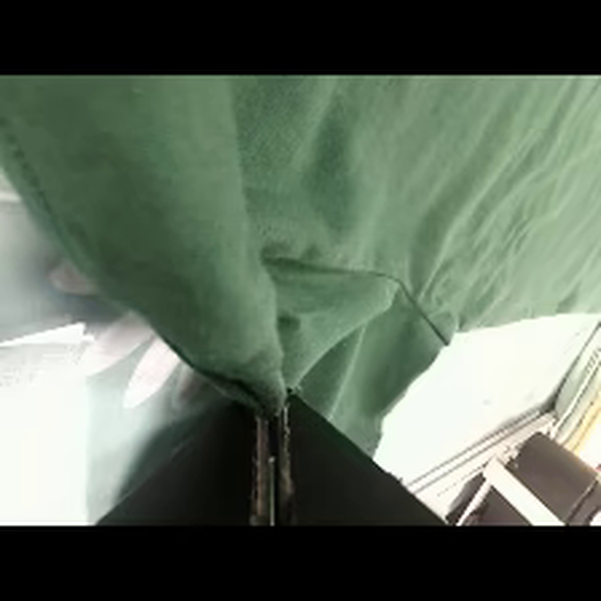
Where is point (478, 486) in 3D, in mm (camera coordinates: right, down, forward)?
(192, 170, 622)

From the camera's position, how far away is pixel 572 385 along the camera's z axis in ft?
2.354

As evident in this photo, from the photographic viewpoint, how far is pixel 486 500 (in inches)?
24.94

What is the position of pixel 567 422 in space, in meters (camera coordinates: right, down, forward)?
(0.326, 0.127, 0.732)

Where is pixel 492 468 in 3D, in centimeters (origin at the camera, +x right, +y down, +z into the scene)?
(19.5, 14.5, 59.4)

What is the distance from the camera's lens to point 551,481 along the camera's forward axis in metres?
0.616

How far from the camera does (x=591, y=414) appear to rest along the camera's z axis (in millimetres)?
729

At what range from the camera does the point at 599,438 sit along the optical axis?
0.737 m

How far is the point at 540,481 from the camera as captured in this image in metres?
0.620

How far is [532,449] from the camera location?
648 mm

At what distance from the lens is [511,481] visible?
0.587 meters

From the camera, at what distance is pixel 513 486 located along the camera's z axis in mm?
585
